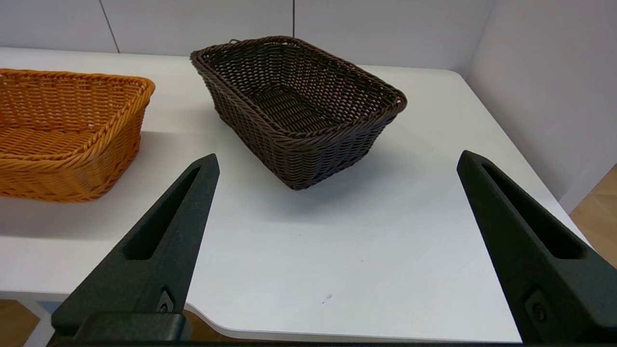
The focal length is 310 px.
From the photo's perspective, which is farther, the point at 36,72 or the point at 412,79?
the point at 412,79

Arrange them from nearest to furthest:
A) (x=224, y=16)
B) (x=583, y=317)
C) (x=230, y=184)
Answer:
(x=583, y=317) → (x=230, y=184) → (x=224, y=16)

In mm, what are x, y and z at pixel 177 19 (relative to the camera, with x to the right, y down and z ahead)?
(-282, -331, 661)

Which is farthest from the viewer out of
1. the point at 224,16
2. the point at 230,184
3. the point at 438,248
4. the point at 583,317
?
the point at 224,16

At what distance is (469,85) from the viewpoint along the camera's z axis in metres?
0.701

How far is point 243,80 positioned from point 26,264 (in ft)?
1.234

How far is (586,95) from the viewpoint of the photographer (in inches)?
16.11

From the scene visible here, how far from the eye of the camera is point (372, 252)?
332 mm

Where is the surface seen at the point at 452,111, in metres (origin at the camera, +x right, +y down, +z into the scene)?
(0.262, -0.115, 0.568)

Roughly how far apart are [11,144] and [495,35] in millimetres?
841

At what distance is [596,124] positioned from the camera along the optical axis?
396 millimetres

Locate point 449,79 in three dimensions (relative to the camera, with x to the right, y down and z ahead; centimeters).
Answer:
(30.2, -20.4, 66.9)

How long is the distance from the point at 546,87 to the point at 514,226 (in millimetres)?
516

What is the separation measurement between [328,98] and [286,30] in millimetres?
264

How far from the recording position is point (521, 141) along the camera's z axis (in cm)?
52.6

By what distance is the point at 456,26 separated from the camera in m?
0.645

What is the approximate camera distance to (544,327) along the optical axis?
3.04 inches

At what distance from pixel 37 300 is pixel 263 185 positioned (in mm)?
251

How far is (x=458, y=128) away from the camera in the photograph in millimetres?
523

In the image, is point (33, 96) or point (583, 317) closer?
point (583, 317)

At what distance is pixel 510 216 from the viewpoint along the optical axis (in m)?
0.091

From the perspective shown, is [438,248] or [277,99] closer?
[438,248]

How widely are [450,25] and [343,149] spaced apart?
1.526 ft
